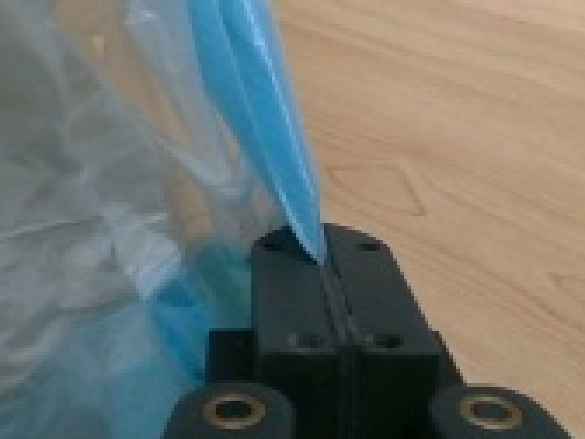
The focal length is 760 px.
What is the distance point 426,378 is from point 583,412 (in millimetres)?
108

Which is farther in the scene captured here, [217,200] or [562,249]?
[562,249]

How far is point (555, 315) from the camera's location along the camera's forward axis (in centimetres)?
18.8

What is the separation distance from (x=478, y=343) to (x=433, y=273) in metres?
0.023

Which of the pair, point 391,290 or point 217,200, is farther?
point 217,200

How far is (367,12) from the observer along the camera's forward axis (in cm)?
27.0

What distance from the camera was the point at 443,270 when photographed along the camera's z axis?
19.9 cm

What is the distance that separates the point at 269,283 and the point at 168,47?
0.158ft

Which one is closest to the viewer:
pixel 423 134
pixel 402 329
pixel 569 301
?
pixel 402 329

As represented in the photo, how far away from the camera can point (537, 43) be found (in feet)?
0.826

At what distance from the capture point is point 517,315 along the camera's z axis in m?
0.188

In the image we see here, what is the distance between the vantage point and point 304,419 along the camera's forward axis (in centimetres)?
8.0

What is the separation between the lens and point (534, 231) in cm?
20.4

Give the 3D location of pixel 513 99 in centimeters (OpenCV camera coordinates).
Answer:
(6.7, -3.6, 23.6)

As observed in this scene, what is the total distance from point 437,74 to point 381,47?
0.076ft

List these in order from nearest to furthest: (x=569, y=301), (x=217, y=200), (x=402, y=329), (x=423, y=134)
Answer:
(x=402, y=329)
(x=217, y=200)
(x=569, y=301)
(x=423, y=134)

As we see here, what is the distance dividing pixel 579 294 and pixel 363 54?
0.109m

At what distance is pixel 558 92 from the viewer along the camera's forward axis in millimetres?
237

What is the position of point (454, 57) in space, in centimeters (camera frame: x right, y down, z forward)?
(5.2, -5.2, 25.1)

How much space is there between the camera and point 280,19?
0.271 metres

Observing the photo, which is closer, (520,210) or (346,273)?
(346,273)

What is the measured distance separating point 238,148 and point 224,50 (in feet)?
0.052

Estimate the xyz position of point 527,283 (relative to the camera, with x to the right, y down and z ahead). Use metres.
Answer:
(0.059, 0.016, 0.194)
